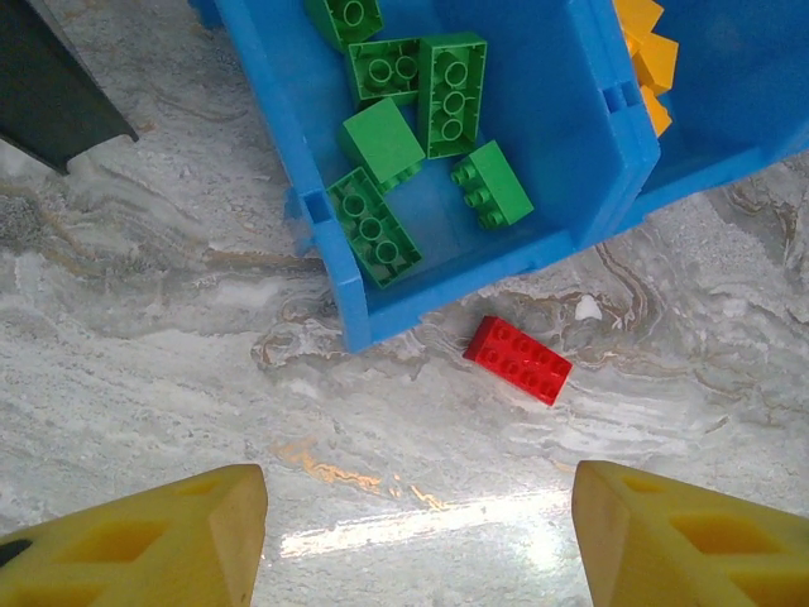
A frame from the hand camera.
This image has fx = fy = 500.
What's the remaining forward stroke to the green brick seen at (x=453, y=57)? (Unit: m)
0.228 metres

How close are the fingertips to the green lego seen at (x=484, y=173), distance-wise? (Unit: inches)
9.0 inches

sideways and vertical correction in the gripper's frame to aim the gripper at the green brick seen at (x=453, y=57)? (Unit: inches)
right 0.7 inches and up 3.0 inches

